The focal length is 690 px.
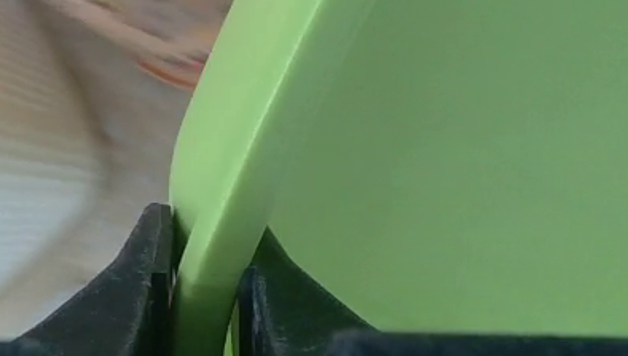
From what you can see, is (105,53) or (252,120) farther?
(105,53)

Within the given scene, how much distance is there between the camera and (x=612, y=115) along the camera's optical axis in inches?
7.96

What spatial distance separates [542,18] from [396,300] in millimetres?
86

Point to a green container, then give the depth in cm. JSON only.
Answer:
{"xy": [558, 72], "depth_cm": 19.1}

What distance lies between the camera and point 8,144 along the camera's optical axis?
0.343 m

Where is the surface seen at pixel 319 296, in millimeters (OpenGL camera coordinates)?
(0, -16, -96)

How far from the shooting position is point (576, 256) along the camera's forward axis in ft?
0.722

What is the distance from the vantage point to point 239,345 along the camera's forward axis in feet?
0.348

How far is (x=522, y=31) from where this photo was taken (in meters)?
0.183

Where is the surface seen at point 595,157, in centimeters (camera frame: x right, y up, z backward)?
(7.8, 0.6, -20.7)

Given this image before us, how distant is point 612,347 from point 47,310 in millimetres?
502

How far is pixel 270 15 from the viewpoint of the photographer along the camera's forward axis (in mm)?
122

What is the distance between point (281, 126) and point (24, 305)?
44.5 cm

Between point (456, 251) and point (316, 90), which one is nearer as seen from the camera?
point (316, 90)

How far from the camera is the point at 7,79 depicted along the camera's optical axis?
0.360 m

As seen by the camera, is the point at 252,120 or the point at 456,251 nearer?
the point at 252,120

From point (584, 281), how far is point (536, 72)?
0.239ft

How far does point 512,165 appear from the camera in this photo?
0.657 feet
